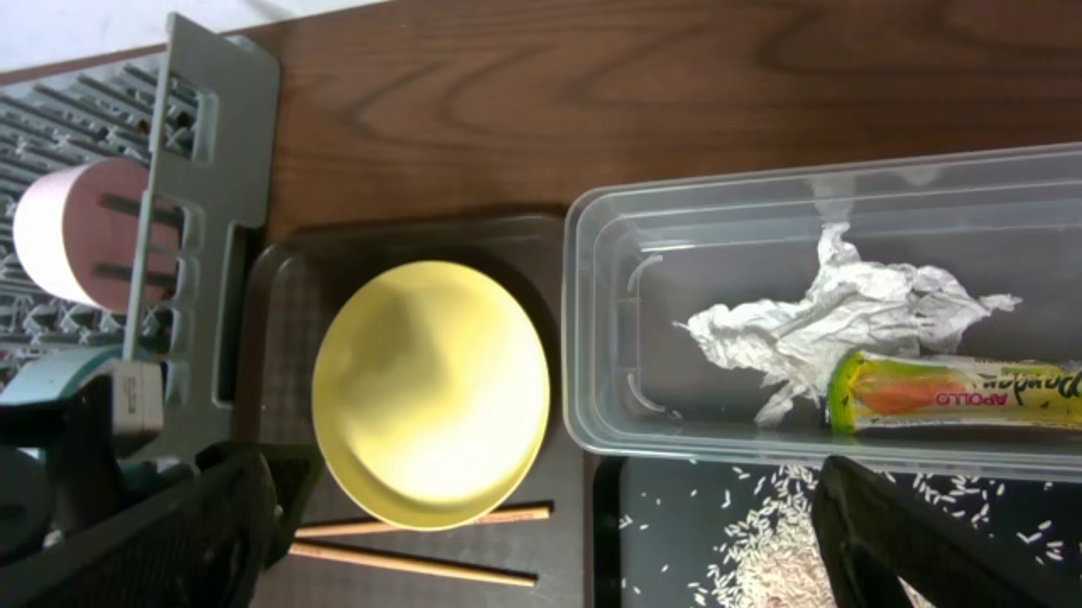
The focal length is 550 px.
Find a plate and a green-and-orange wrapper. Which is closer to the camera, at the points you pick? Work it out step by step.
Plate: at (430, 380), depth: about 40.4 cm
Green-and-orange wrapper: at (891, 390), depth: about 28.7 cm
Depths: 28.7 < 40.4
Closer to the camera: green-and-orange wrapper
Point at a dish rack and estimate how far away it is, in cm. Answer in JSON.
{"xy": [174, 108], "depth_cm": 41.8}
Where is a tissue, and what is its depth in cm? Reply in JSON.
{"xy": [888, 309], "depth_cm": 29.6}
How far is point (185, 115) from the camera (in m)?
0.429
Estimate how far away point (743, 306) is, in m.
0.325
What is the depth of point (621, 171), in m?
0.385
